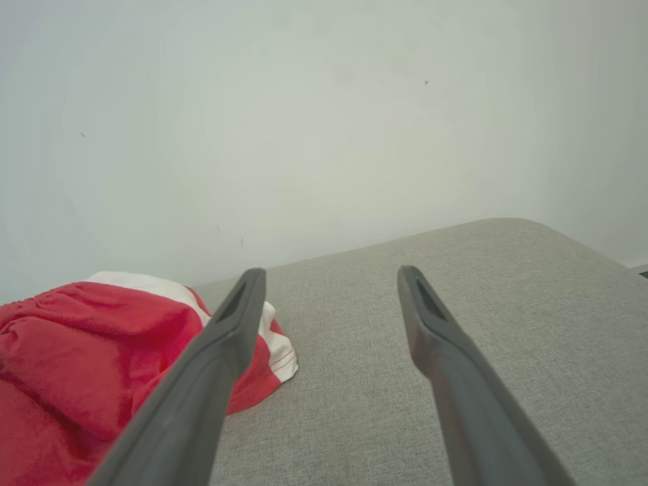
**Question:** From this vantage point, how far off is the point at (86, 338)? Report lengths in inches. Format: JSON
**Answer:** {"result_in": 10.0}

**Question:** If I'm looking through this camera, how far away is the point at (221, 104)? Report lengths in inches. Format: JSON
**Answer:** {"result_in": 22.0}

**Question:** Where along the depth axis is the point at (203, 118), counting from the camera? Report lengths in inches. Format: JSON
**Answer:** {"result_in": 22.3}

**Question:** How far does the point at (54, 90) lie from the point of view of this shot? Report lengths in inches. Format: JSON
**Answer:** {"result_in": 21.4}

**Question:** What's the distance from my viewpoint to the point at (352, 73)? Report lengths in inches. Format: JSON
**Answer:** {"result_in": 21.6}

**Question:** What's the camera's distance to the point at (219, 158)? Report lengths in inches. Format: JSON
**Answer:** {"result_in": 23.1}

